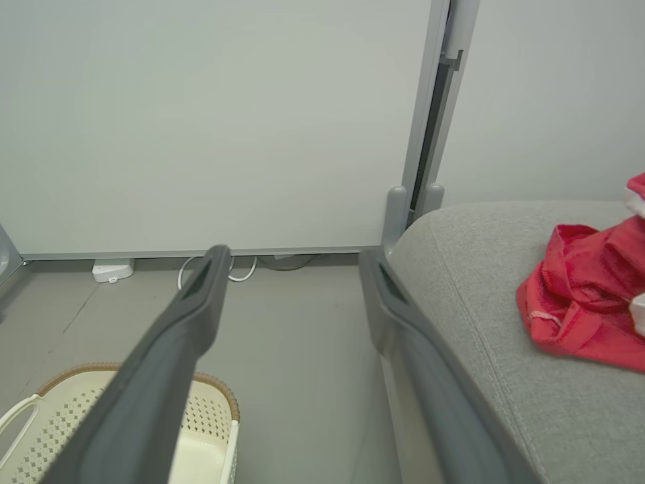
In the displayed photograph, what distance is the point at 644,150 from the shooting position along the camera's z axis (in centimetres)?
69.8

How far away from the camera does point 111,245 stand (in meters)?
0.755

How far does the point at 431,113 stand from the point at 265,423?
0.633m

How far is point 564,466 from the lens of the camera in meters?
0.205

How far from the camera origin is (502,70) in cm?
59.1

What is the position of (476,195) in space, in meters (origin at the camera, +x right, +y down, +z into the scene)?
(0.337, -0.103, 0.746)

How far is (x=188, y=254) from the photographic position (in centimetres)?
78.4

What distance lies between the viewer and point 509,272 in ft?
1.091

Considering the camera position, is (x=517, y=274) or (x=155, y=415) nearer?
(x=155, y=415)

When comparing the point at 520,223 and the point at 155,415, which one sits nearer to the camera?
the point at 155,415

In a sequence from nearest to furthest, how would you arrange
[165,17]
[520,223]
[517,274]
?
[517,274]
[520,223]
[165,17]

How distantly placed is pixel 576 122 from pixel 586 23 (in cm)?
17.7

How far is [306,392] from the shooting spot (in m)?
0.591

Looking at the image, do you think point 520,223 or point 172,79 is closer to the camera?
point 520,223

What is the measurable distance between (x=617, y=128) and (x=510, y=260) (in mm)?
564

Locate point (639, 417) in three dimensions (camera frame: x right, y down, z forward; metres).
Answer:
(0.202, 0.112, 0.213)

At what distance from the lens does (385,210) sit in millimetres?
749

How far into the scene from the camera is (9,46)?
0.496 metres

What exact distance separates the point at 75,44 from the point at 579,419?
2.596 ft

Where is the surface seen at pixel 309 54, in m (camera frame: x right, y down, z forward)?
(-0.023, -0.318, 0.550)

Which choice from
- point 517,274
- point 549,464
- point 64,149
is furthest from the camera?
point 64,149

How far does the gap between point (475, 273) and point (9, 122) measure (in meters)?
0.833

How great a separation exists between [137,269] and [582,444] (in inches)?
35.86
